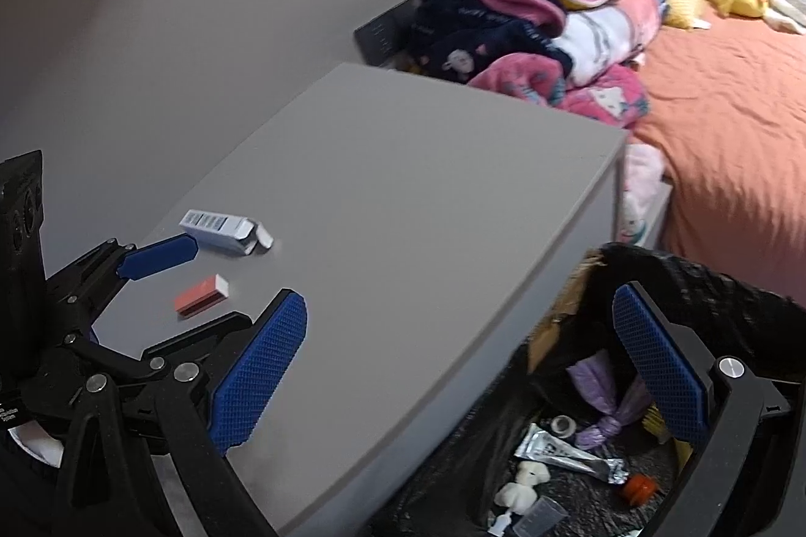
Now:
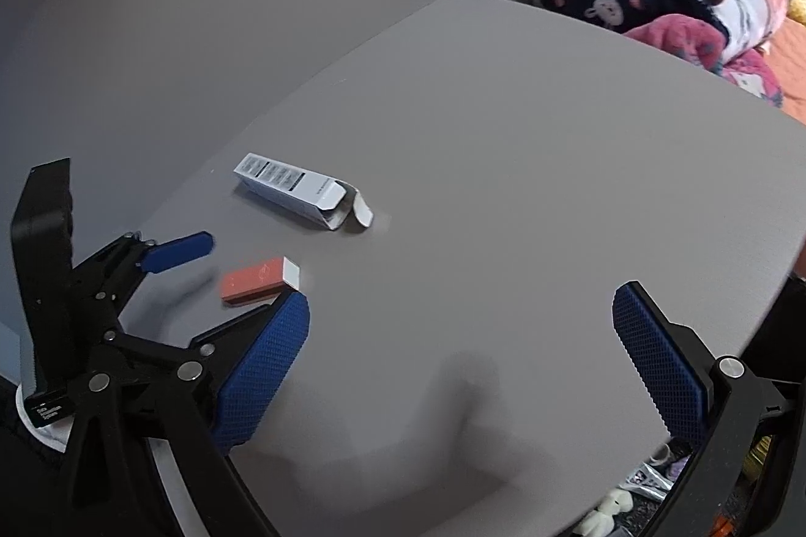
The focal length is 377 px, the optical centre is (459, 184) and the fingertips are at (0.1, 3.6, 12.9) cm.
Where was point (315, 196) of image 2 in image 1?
[234, 231]
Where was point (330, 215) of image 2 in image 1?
[246, 244]
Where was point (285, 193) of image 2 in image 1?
[215, 233]
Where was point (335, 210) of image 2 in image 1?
[248, 239]
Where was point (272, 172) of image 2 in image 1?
[206, 220]
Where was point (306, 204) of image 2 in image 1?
[228, 237]
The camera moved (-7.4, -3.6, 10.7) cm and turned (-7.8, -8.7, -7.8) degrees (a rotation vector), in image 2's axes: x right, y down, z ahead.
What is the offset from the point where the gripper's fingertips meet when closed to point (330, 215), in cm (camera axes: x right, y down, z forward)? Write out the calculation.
In image 1: (246, 244)
Lens distortion: too large to triangulate
Estimated depth ~ 25.8 cm
Right of the camera ~ -9.2 cm
Down from the camera ~ 2.2 cm
Offset = (right, down, depth) - fingertips = (-9.2, 2.2, 25.8) - (0.1, 3.6, 12.9) = (-9.3, -1.4, 12.9) cm
Is that point where the fingertips would close? no
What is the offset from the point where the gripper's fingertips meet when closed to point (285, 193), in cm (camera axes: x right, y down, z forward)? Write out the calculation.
In image 1: (215, 233)
Lens distortion: noticeable, but triangulation still works here
With the camera's turn undone = (215, 233) rotated by (7.8, 8.7, 7.8) degrees = (289, 153)
Shift in y = 153 - 193 = -40 px
Pixels from centre = 153 - 184 = -31 px
Depth = (focal length * move down - pixels from centre * move ahead) / shift = (377 * (-3.6) - (-31) * 10.7) / (-40) = (-1357.2 - (-331.7)) / (-40) = -1025.5 / (-40) = 25.6 cm
Right of the camera ~ -12.8 cm
Down from the camera ~ 0.7 cm
Offset = (right, down, depth) - fingertips = (-12.8, 0.7, 25.6) - (0.1, 3.6, 12.9) = (-12.9, -2.9, 12.7) cm
Is that point where the fingertips would close? no
